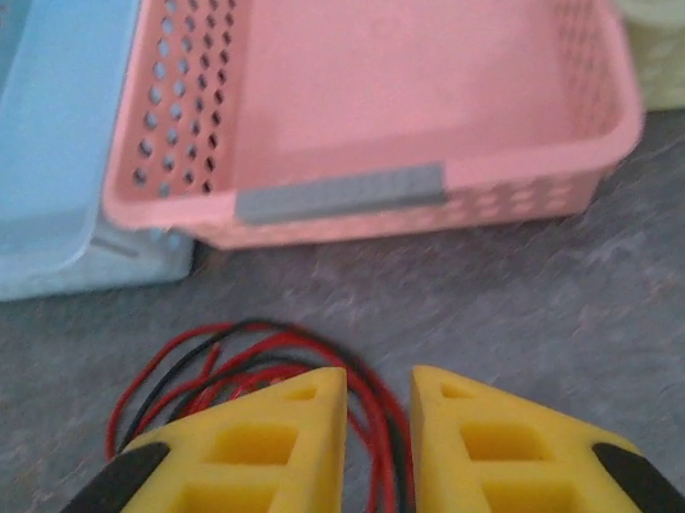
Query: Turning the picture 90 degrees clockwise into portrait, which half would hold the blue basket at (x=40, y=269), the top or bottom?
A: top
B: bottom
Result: A
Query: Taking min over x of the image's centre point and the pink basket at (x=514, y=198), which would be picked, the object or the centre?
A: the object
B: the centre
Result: B
